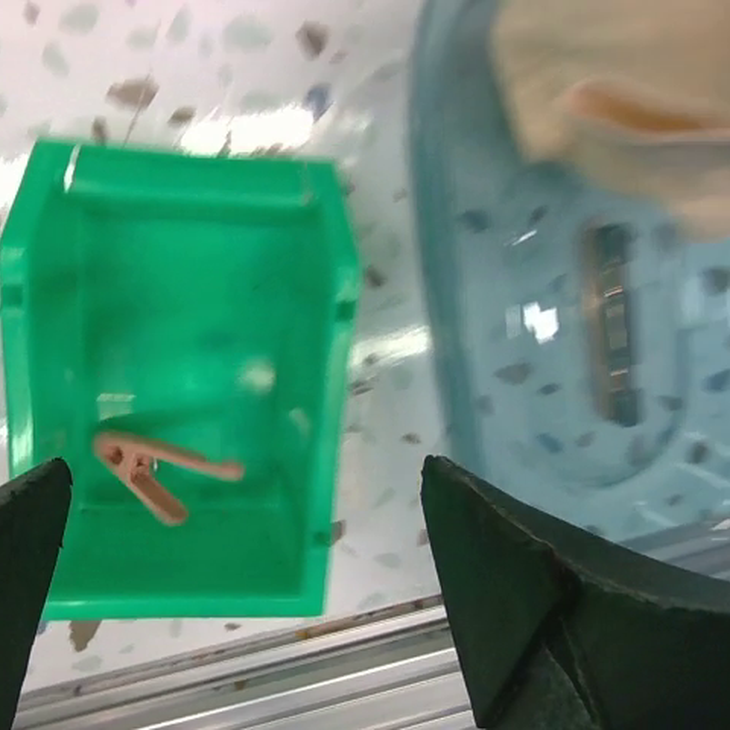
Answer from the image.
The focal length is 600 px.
At a 50 millimetres opening, is the green tray located at <181, 289> narrow enough for the gripper fingers? Yes or no?
No.
Picture-wise, is the salmon-pink clip up or down from the green tray located at <181, 289>?
down
To be centred horizontally in the shot, must the green tray located at <181, 289> move to the right or to the left?
right
